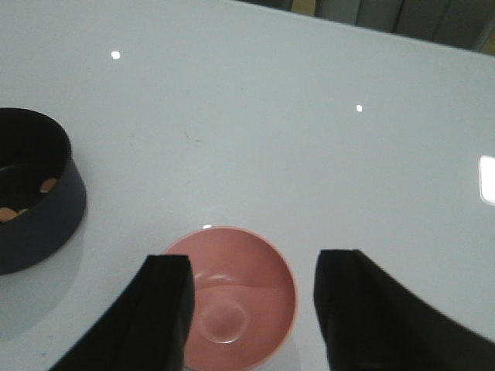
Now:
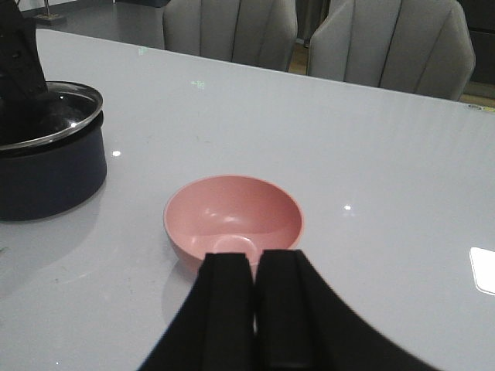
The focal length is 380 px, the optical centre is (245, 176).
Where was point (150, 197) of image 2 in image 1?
[135, 231]
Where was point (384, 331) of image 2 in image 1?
out of view
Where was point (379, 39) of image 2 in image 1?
out of view
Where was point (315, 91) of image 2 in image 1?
[322, 45]
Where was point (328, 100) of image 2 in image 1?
[337, 58]
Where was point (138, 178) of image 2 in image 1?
[121, 202]
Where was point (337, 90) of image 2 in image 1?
[349, 40]
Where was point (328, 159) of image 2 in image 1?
[332, 158]
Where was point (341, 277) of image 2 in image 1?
hidden
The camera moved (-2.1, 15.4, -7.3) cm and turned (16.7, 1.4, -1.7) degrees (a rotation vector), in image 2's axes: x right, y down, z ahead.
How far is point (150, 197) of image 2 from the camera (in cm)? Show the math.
Match in image 1: (135, 231)
Lens distortion: small
With the camera's turn undone = (135, 231) rotated by (-16.7, -1.4, 1.7) degrees = (111, 350)
Parallax in y = 350 - 197 = 153 px
Pixels from centre = 350 - 176 = 174 px
Depth = (focal length * move down - pixels from centre * move ahead) / parallax = (380 * 15.4 - 174 * (-7.3)) / 153 = (5852 - (-1270.2)) / 153 = 7122.2 / 153 = 46.6 cm
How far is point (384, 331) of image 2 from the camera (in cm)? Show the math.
Match in image 1: out of view, so can't triangulate
Depth: about 33.8 cm
